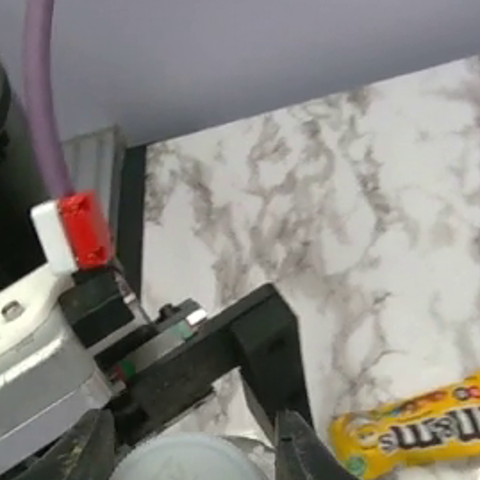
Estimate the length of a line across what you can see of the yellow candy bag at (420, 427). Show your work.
True span ≈ 4.9 cm
Edges: (411, 398), (431, 462)
Span in pixels = √((431 − 411)² + (462 − 398)²) = 67 px
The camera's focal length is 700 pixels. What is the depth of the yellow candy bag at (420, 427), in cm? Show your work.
Distance from the camera = focal length × true span ÷ span in pixels = 700 × 4.9 ÷ 67 = 51.2 cm
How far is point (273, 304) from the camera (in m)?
0.237
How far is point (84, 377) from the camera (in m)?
0.179
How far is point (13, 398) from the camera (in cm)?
17.3
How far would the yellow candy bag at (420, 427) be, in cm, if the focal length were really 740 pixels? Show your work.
Distance from the camera = focal length × true span ÷ span in pixels = 740 × 4.9 ÷ 67 = 54.1 cm
